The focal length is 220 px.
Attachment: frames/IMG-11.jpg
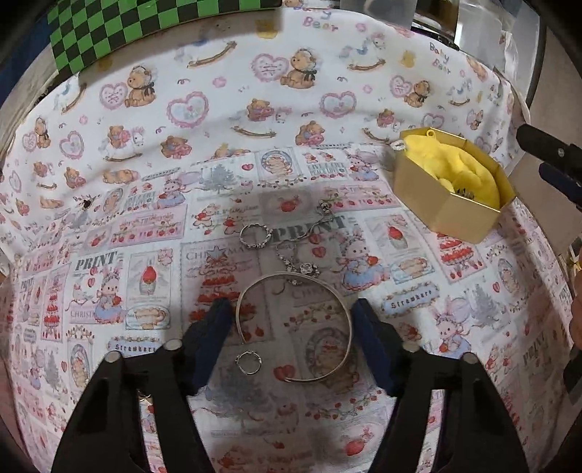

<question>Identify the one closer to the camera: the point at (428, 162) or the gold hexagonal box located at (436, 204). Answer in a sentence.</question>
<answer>Weighing the point at (428, 162) against the gold hexagonal box located at (436, 204) for camera distance, the nearer is the gold hexagonal box located at (436, 204).</answer>
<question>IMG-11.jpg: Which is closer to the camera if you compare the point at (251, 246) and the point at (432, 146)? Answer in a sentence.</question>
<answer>Comparing how far the point at (251, 246) and the point at (432, 146) are from the camera, the nearer is the point at (251, 246).</answer>
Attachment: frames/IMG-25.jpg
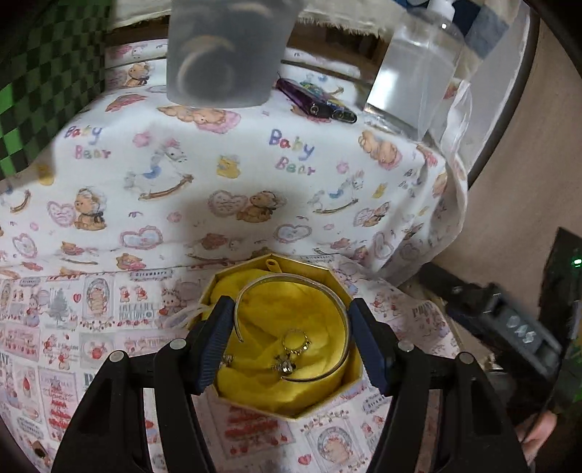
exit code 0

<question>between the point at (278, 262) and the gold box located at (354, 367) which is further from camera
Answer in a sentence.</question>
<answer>When the point at (278, 262) and the gold box located at (354, 367) are compared by camera distance, the farther is the point at (278, 262).</answer>
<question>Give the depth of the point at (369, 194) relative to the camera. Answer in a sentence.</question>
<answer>Along the camera's viewing axis, the point at (369, 194) is 0.183 meters out.</answer>
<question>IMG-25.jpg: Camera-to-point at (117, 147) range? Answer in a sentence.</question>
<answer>In camera coordinates, the point at (117, 147) has a depth of 0.090 meters.</answer>
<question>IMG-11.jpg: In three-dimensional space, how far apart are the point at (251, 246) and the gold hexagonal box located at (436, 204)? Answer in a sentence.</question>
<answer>In the real scene, the point at (251, 246) and the gold hexagonal box located at (436, 204) are separated by 0.138 meters, point to point.</answer>
